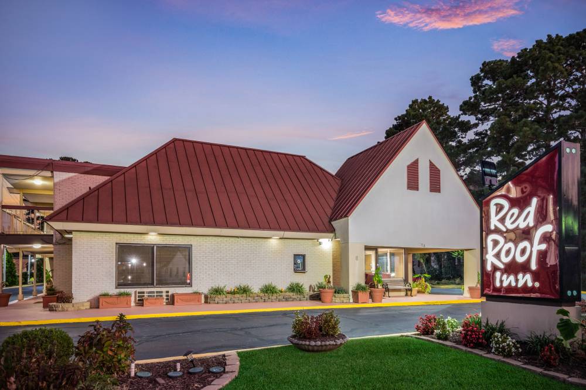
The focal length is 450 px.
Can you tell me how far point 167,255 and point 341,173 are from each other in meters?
15.1

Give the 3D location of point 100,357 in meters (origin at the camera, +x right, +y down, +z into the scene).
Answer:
(-3.17, 2.68, 7.43)

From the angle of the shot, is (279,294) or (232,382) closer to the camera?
(232,382)

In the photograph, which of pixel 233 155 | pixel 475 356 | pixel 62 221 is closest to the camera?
pixel 475 356

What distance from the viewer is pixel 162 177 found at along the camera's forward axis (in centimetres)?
2412

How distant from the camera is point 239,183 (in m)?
26.2

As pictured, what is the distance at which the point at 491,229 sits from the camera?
1182 cm

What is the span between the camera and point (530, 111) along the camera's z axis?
42.6m

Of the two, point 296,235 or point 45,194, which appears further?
point 45,194

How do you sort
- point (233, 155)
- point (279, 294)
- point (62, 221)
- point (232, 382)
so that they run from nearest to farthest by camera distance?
point (232, 382)
point (62, 221)
point (279, 294)
point (233, 155)

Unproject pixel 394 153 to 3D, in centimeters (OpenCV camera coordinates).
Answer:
(603, -248, 2677)

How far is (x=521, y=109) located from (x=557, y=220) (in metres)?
37.6

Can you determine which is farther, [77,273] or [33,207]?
[33,207]

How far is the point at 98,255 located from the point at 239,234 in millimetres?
6667

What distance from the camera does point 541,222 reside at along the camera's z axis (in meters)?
10.4

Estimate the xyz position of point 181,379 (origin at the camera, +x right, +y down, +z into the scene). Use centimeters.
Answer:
(-203, 336, 823)

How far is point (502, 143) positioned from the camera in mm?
46125

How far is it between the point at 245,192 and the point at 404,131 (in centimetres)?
1132

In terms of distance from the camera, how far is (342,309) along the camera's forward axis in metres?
20.7

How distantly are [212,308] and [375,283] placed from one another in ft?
31.7

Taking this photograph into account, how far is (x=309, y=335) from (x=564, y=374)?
5011 mm

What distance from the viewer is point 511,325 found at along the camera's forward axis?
1084cm

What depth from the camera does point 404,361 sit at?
30.9 feet
